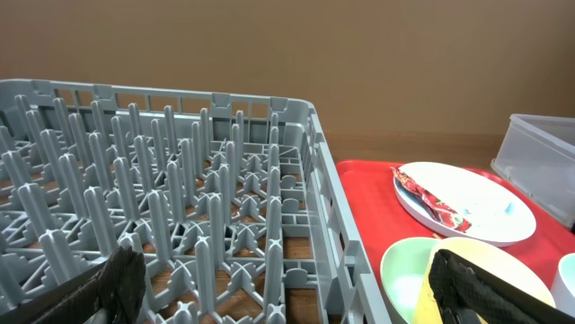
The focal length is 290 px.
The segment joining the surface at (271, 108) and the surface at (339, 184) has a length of 25.4 cm.
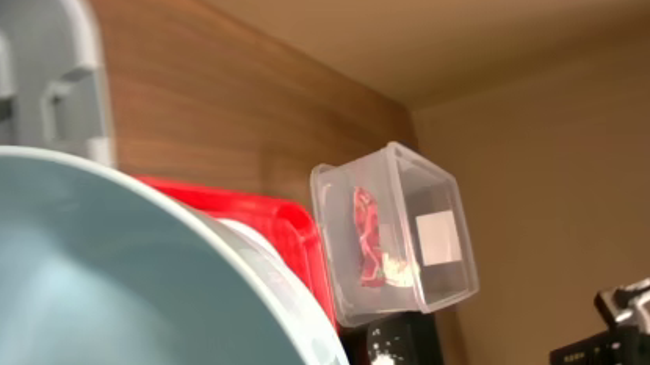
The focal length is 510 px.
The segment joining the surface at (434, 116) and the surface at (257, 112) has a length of 61.4 cm.
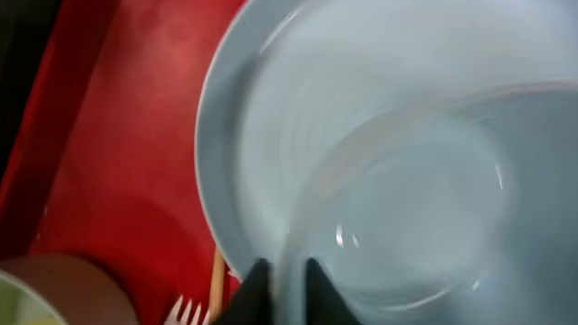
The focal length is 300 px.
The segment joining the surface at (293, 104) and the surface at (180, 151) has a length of 6.6 cm.
